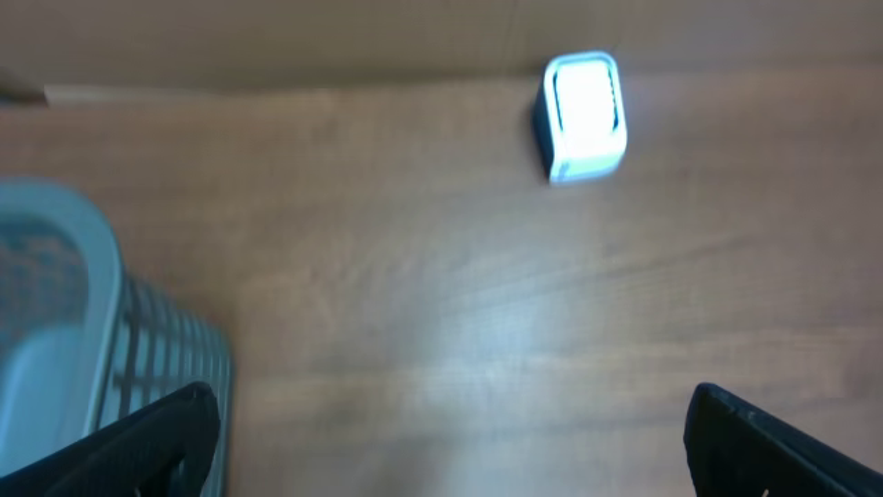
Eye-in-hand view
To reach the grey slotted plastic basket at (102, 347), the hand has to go left.
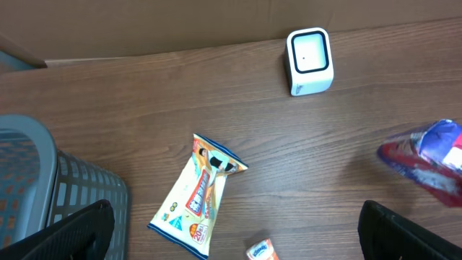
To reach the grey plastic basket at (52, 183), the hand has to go left.
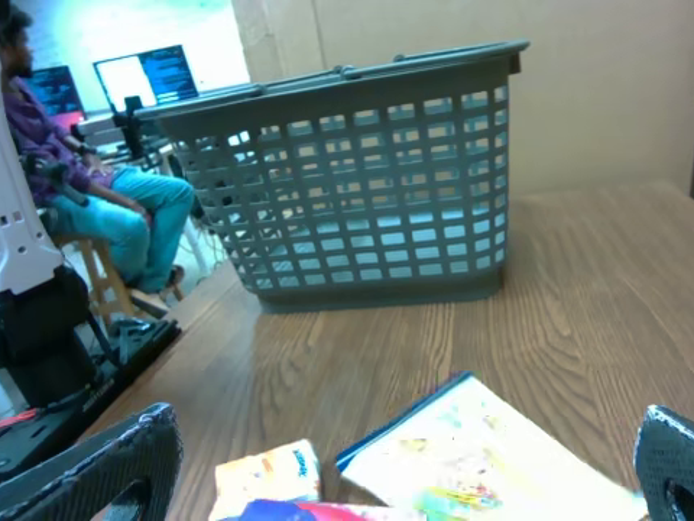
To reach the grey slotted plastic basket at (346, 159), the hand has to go left.
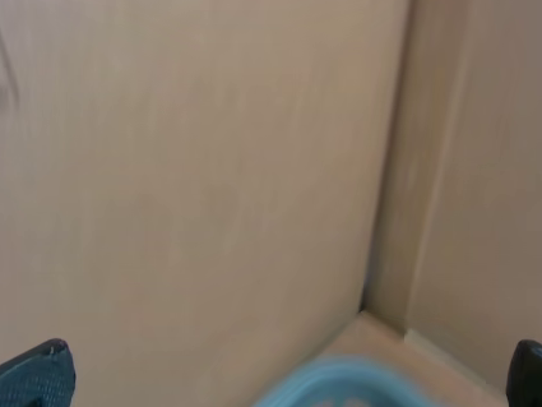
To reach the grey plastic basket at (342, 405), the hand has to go right.
